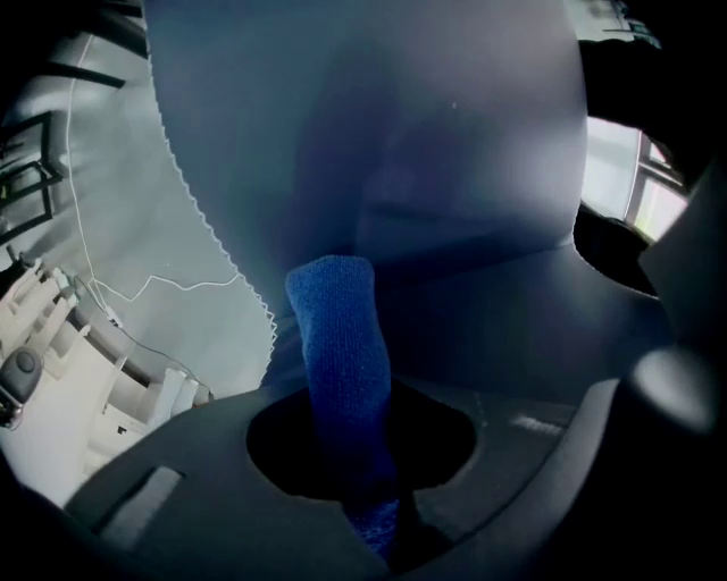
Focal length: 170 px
pixel (224, 278) distance from lens: 594 mm.
pixel (206, 291) camera distance: 615 mm.
pixel (216, 263) observed depth: 549 mm.
pixel (223, 266) depth: 562 mm.
est. distance pixel (223, 266) to pixel (216, 263): 30 mm.
